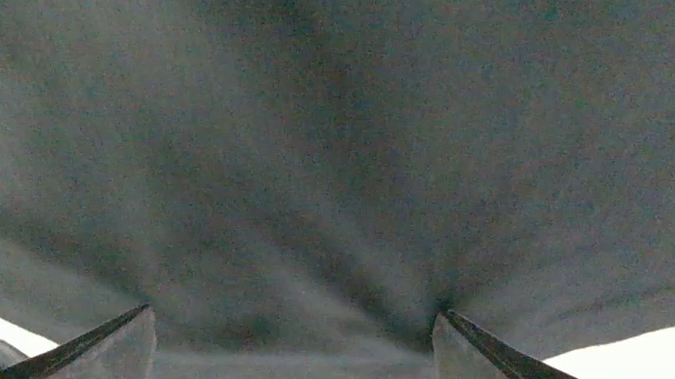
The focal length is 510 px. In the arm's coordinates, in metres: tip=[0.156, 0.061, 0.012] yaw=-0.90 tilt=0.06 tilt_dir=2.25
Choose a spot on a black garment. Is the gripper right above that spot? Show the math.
Black garment: at (306, 158)
Where the gripper would land: (292, 304)
Error right in the picture ≈ 0.005 m
Error up in the picture ≈ 0.053 m
Picture right, in the arm's axes = (cos(yaw), sin(yaw)) = (cos(-0.90), sin(-0.90)) = (0.622, -0.783)
Picture up, in the arm's axes = (-sin(yaw), cos(yaw)) = (0.783, 0.622)
Move = error right · picture right + error up · picture up = 0.005 · (0.622, -0.783) + 0.053 · (0.783, 0.622) = (0.045, 0.029) m
New position = tip + move = (0.156, 0.061) + (0.045, 0.029) = (0.201, 0.090) m
Length of the move = √(0.045² + 0.029²) = 0.054 m
Lined up (within 0.02 m)? 0.054 ≥ 0.02, so no
